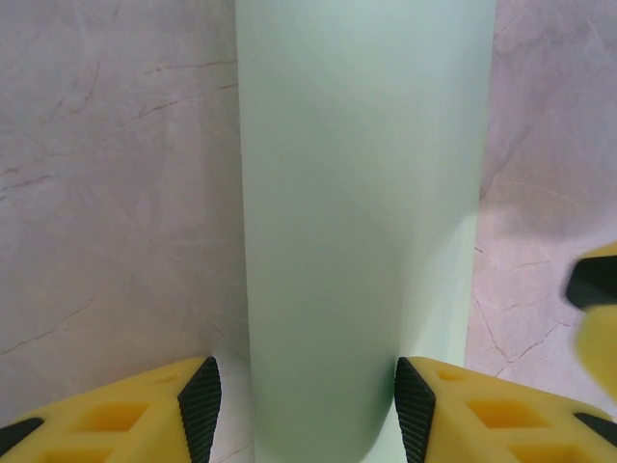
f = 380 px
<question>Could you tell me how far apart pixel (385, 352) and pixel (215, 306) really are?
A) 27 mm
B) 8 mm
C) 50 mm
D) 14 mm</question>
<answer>C</answer>
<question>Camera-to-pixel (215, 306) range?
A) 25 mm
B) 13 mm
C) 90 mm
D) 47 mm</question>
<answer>C</answer>
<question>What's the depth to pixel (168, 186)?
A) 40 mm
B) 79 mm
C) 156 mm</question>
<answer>B</answer>
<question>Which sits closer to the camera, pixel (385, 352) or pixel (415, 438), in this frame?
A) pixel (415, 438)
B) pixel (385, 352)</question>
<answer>A</answer>
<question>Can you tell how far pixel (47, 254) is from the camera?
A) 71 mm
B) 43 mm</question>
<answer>A</answer>
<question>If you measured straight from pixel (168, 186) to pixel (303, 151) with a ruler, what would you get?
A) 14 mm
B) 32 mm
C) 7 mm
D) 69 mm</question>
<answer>B</answer>
